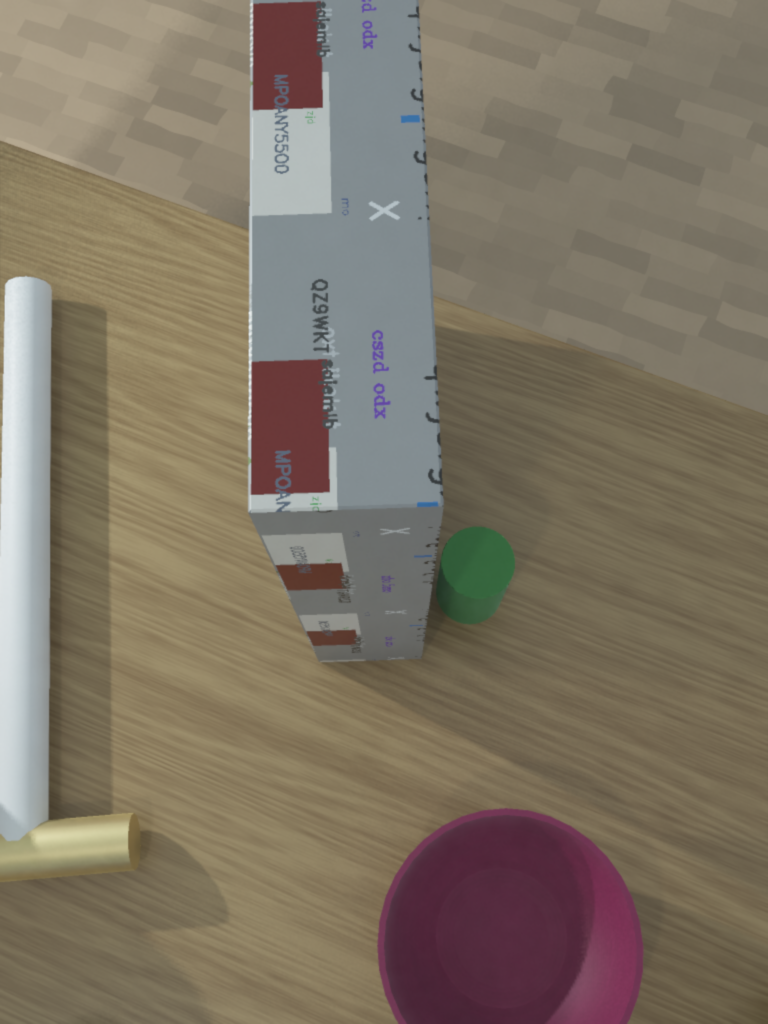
(1) Which is nearer in depth, the box seen at [343, 323] or the spot at pixel [462, 535]? Tell me briefly.
Solution: Going with the box seen at [343, 323].
(2) So how far away from us is the bowl seen at [509, 927] in this picture? Tell me briefly.
Solution: 516 millimeters from the camera.
(3) How far is the spot at pixel [560, 157] from me, looking through this camera? Tell me briefly.
Solution: The camera is 1399 millimeters from the spot at pixel [560, 157].
(4) Can you tell how far the cylinder seen at [474, 574] is from the camera? Tell me briefly.
Solution: That's 501 millimeters.
(5) How much more depth does the spot at pixel [241, 63] have than the spot at pixel [267, 460]? Tell me briefly.
Solution: The gap is 1152 millimeters.
(6) Measured from the camera, is the spot at pixel [438, 253] farther than the spot at pixel [366, 582]? Answer yes or no.
Solution: yes
